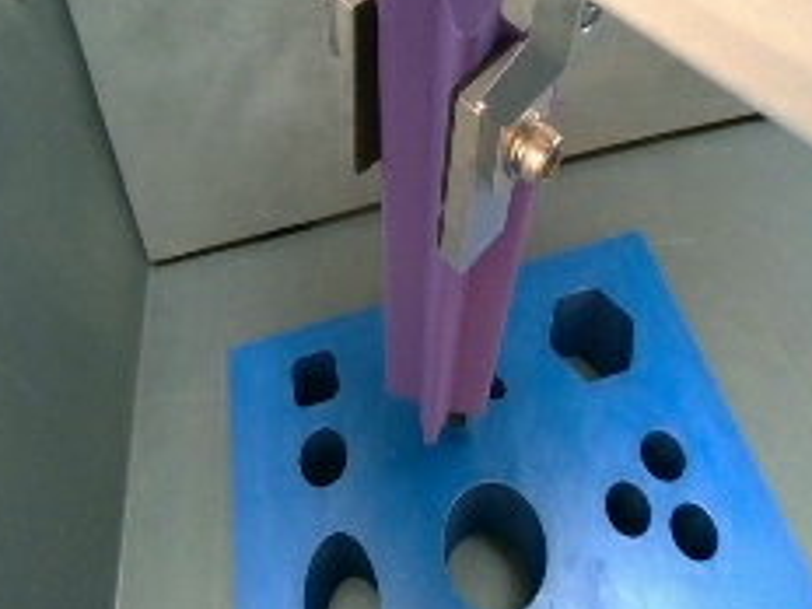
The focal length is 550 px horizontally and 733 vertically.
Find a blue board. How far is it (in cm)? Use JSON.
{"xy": [659, 561], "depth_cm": 22.2}
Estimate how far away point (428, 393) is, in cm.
20.8
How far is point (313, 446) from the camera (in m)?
0.268
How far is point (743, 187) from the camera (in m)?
0.374
